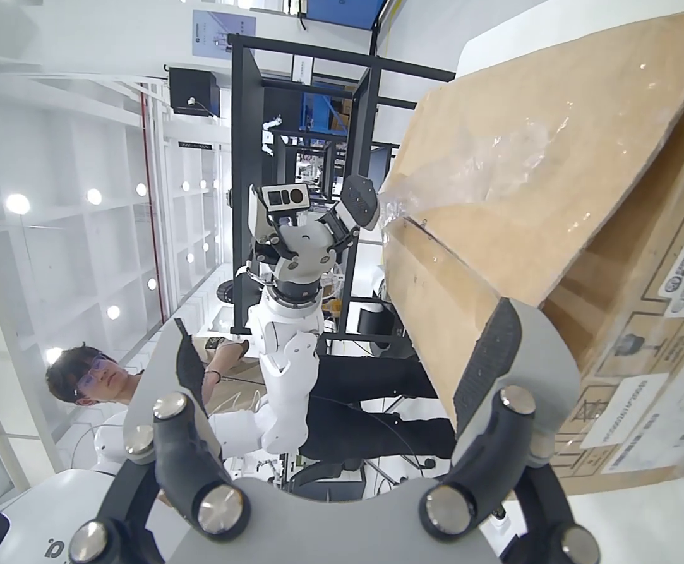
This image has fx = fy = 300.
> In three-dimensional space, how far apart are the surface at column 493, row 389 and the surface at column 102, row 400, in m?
Roughly 1.196 m
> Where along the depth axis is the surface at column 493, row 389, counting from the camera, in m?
Roughly 0.074 m
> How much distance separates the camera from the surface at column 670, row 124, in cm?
Roughly 8.5 cm
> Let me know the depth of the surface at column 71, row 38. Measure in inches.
Roughly 105.7 in
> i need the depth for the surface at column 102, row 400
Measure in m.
Roughly 0.921 m
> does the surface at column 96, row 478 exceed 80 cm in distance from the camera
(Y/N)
N
